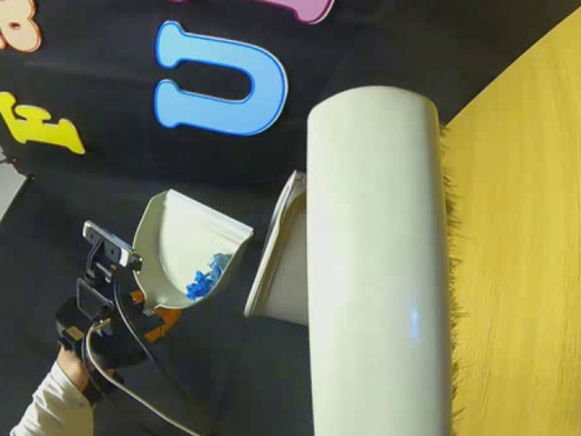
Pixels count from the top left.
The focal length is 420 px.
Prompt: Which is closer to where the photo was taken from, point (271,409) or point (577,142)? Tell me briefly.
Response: Point (577,142).

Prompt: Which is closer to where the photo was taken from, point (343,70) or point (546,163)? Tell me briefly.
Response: Point (546,163).

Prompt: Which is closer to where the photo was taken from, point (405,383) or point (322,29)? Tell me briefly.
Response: Point (405,383).

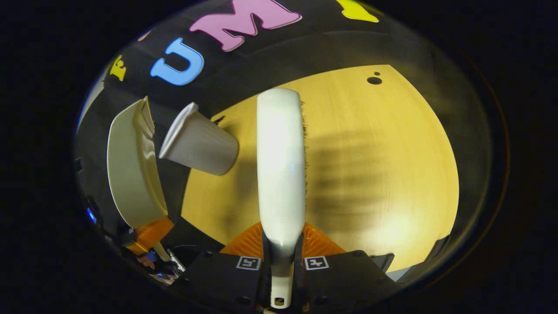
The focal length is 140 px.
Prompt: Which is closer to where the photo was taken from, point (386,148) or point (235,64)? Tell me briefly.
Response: Point (386,148).

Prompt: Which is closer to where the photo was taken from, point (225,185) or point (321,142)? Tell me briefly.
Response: Point (321,142).

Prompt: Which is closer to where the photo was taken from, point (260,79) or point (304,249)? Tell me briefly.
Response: Point (304,249).

